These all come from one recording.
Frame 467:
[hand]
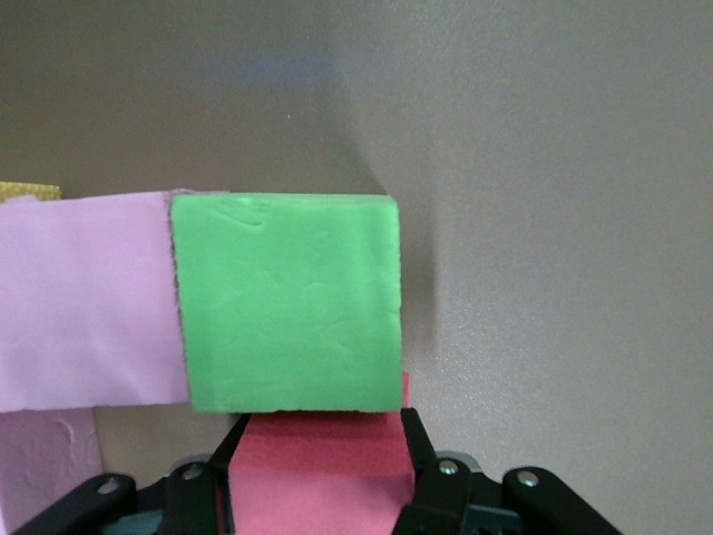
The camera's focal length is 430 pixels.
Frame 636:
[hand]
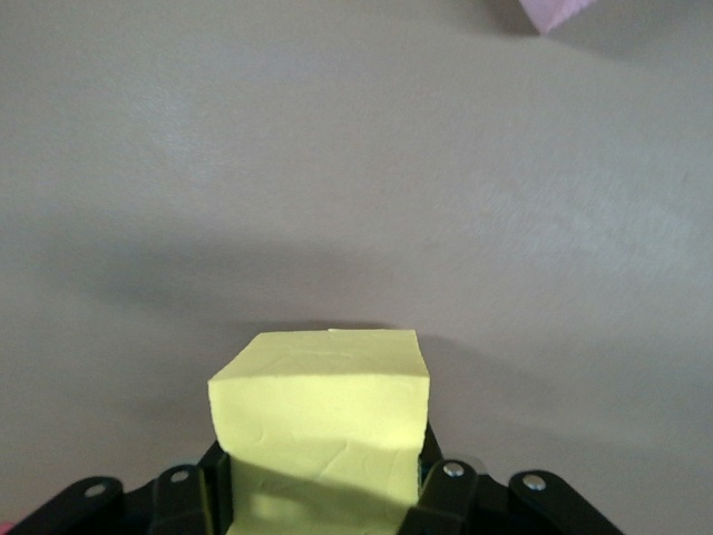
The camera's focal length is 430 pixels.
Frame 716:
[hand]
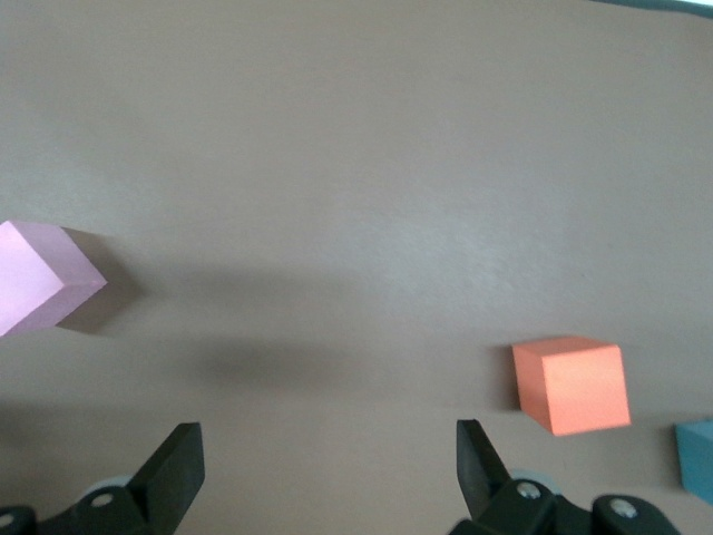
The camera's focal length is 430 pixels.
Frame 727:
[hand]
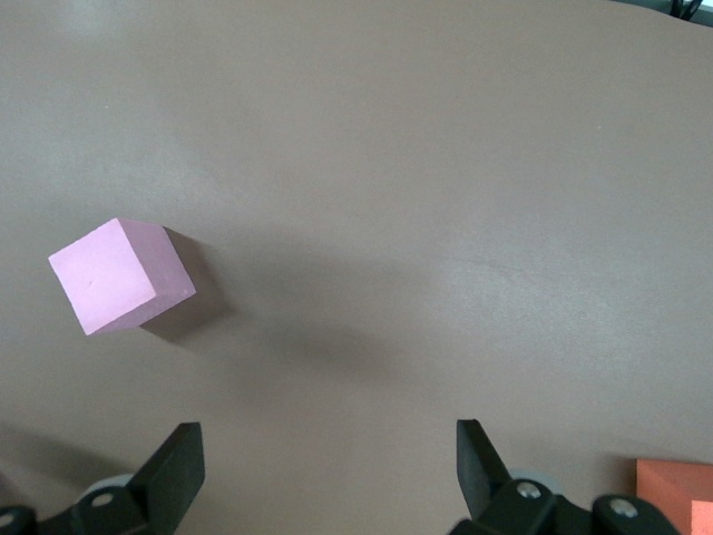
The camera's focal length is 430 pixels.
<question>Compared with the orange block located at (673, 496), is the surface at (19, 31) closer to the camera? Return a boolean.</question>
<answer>false</answer>
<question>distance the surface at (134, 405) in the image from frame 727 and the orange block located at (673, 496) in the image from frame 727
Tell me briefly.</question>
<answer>About 0.392m.</answer>
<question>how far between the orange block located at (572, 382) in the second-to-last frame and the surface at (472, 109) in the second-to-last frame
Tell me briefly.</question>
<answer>0.240m or so.</answer>
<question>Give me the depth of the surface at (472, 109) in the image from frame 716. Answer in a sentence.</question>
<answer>I'd say 0.379m.</answer>
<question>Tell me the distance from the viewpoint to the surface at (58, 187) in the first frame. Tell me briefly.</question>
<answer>Estimated at 0.172m.</answer>
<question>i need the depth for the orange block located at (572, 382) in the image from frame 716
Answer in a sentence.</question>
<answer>It's 0.319m away.</answer>
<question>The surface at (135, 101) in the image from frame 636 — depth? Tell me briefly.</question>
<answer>0.207m from the camera.</answer>
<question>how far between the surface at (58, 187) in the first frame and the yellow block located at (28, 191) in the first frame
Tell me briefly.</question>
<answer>Around 0.024m.</answer>
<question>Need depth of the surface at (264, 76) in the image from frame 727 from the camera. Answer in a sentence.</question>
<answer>I'd say 0.349m.</answer>
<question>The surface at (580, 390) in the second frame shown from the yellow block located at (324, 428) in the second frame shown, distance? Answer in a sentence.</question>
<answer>I get 0.135m.</answer>
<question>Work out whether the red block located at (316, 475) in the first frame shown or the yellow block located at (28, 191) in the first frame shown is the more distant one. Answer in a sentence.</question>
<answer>The yellow block is deeper.</answer>
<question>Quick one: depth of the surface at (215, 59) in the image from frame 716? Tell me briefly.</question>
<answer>0.372m.</answer>
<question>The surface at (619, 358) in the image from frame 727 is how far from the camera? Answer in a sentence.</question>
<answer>That's 0.313m.</answer>
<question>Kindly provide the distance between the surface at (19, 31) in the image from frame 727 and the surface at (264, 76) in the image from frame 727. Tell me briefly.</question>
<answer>Approximately 0.226m.</answer>
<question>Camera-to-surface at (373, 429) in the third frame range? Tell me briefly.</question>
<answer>Roughly 0.375m.</answer>
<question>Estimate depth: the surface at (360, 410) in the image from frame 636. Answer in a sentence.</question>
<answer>It's about 0.120m away.</answer>
